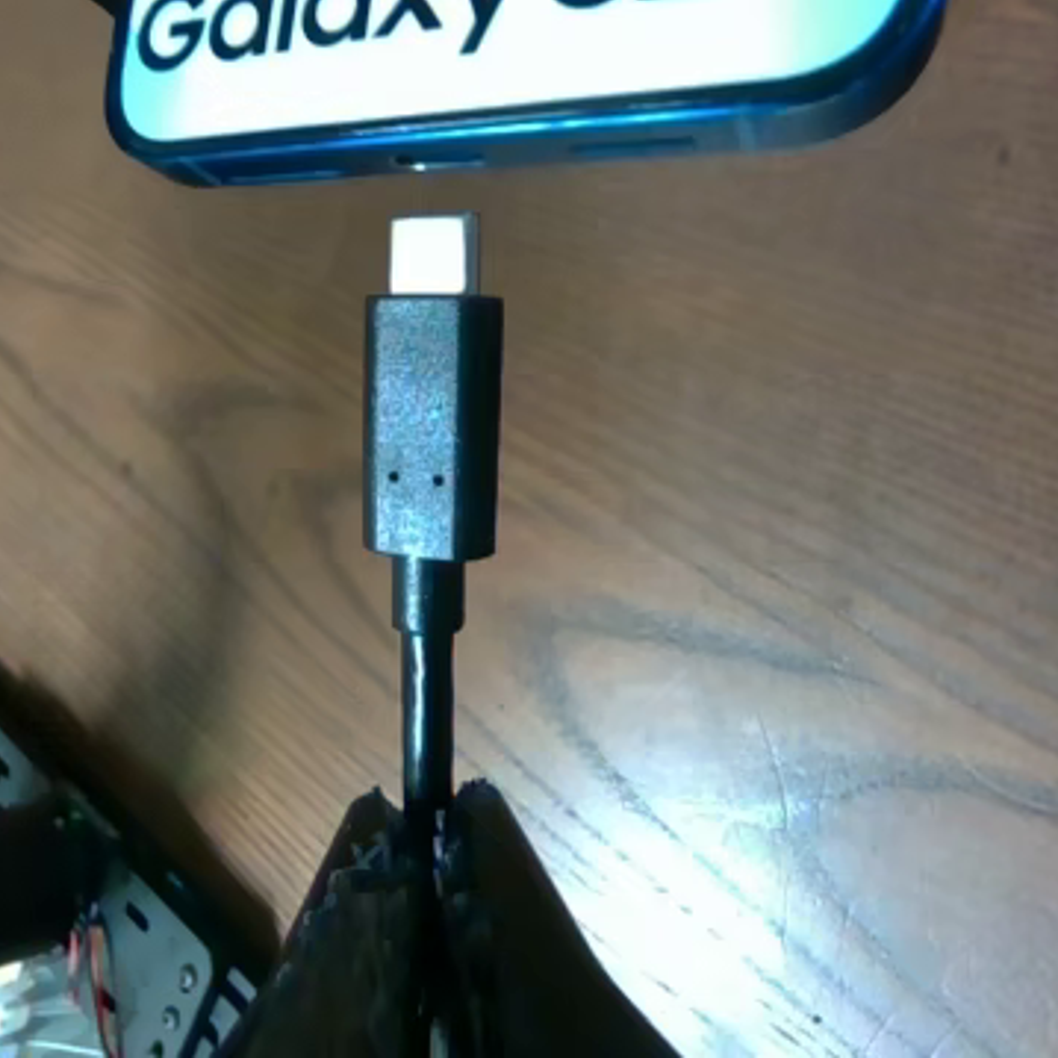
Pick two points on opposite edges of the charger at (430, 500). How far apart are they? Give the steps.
True size ≈ 5.8 cm
Edge pixels: (422, 838), (437, 216)
Apparent size = sqrt((437 - 422)^2 + (838 - 216)^2) = 622 px
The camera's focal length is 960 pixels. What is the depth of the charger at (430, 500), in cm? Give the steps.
Distance from the camera = focal length * true size / apparent size = 960 * 5.8 / 622 = 9.0 cm
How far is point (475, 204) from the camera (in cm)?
35.3
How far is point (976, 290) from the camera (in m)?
0.258
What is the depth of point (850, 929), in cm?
26.0
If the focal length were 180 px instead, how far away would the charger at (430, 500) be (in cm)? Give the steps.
Distance from the camera = focal length * true size / apparent size = 180 * 5.8 / 622 = 1.7 cm
